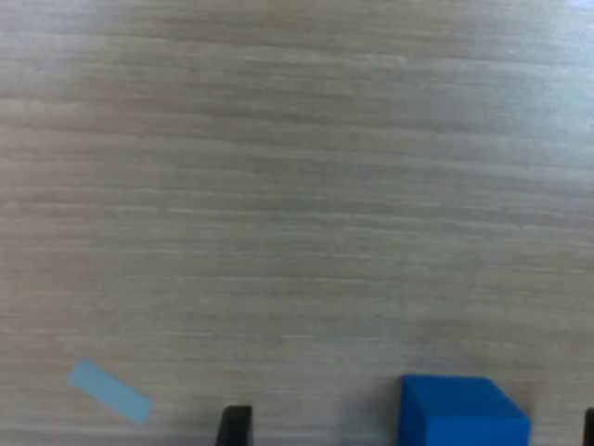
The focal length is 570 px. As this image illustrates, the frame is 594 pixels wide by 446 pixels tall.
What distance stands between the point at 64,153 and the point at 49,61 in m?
0.023

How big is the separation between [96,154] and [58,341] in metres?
0.051

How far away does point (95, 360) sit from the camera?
154mm

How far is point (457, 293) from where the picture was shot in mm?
158

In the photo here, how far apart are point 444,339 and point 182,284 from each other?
0.243 ft

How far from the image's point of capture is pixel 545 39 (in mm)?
150

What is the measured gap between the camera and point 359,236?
0.505 ft

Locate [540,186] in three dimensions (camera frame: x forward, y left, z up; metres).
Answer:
(0.155, -0.066, 0.010)

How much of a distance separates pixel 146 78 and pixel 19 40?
3.1 cm

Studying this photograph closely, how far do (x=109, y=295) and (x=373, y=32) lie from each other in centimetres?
9.7

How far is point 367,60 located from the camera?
0.148m

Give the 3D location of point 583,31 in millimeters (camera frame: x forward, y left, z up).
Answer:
(151, -75, 51)

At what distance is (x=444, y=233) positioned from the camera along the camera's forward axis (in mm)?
155

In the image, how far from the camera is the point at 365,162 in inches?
5.96

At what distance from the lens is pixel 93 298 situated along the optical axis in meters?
0.152

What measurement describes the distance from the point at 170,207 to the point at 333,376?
2.55 inches

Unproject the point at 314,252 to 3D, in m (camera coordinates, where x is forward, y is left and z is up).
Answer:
(0.154, -0.005, -0.007)

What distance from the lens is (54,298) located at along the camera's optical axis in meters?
0.151
